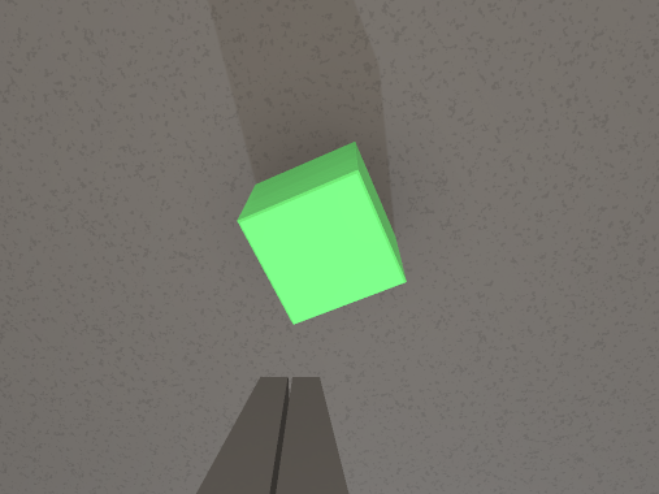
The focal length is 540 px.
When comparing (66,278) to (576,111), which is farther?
(66,278)

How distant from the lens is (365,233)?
0.623 ft

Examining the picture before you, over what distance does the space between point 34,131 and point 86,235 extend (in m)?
0.048

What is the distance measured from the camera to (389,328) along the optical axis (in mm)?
258

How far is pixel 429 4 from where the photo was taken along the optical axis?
7.98 inches

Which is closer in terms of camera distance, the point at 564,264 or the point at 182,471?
the point at 564,264

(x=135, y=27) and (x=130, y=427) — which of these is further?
(x=130, y=427)

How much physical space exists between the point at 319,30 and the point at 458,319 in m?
0.142

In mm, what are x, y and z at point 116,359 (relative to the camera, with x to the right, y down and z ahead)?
(-106, 56, 268)

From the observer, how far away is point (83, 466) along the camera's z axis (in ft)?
0.972

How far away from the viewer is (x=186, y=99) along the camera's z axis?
21.8cm

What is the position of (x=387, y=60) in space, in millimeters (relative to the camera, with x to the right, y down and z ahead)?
(23, -72, 211)

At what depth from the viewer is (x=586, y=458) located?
287 mm

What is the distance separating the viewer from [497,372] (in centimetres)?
26.7

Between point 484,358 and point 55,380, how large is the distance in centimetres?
21.5

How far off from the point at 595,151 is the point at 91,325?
0.788 feet

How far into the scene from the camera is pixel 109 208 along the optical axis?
237 mm
